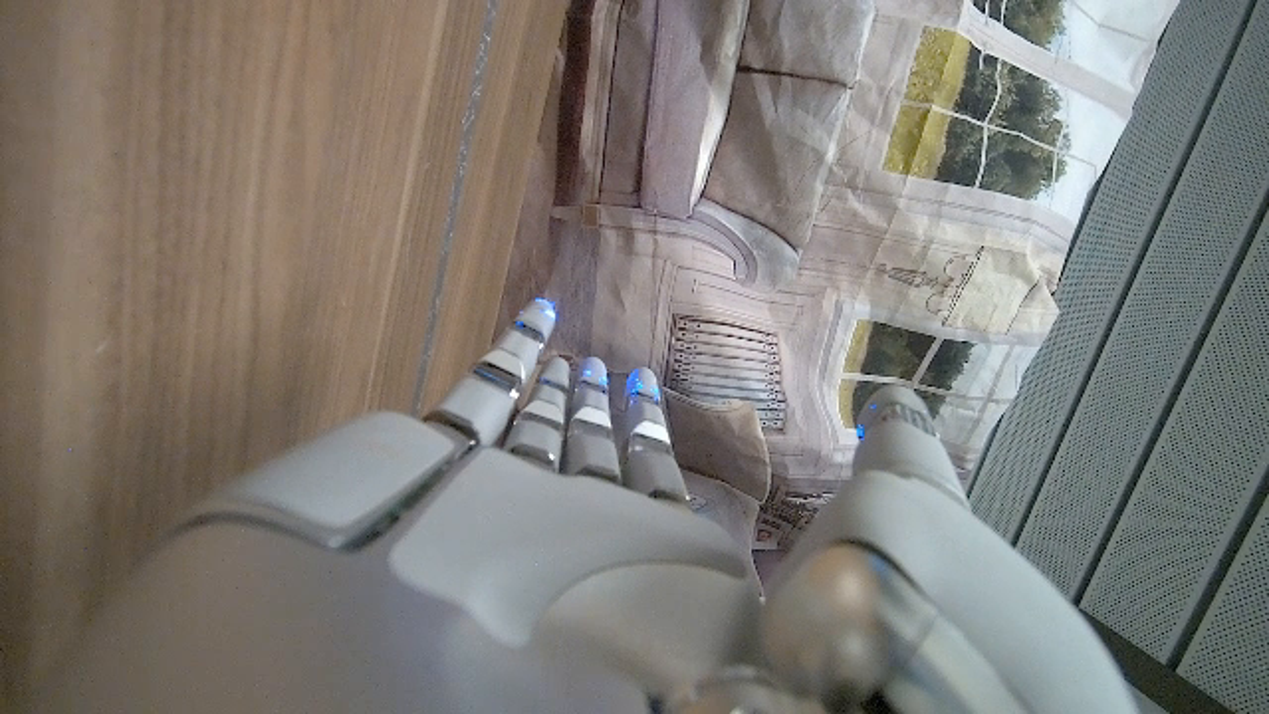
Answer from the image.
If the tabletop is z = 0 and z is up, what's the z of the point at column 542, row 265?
approximately 0.046 meters
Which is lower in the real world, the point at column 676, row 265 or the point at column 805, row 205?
the point at column 676, row 265
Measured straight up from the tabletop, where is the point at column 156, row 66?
approximately 0.000 meters
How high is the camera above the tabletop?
approximately 0.131 meters
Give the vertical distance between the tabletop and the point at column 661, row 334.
approximately 0.222 meters
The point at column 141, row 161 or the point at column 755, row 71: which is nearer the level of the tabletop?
the point at column 141, row 161
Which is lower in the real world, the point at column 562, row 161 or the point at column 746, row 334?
the point at column 562, row 161
